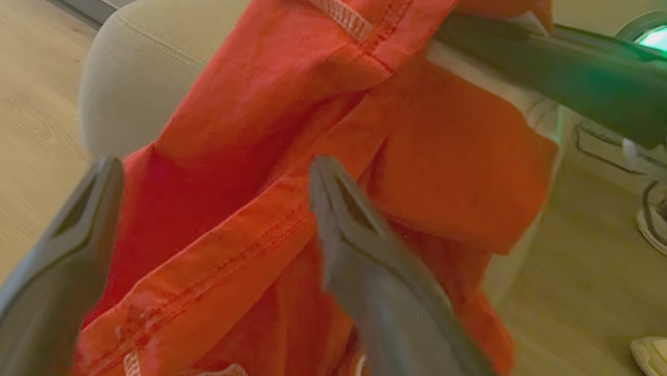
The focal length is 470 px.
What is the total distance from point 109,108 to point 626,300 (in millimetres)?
935

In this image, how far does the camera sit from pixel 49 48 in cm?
101.9

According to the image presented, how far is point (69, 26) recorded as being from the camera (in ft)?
3.710

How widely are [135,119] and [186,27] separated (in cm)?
13.4

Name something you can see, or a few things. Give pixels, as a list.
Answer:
- clothing (347,119)

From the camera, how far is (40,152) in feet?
2.496

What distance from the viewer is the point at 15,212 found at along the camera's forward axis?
654mm

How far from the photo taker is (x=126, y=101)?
0.548m

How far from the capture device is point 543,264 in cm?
97.4

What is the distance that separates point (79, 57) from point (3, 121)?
318 mm

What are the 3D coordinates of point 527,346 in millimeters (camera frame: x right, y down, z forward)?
(277, 229, 806)

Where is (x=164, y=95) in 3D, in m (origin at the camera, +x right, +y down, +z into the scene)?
(-0.195, -0.105, 0.515)

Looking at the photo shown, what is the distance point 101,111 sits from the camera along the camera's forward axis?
0.579m

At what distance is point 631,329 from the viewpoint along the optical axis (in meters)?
0.919
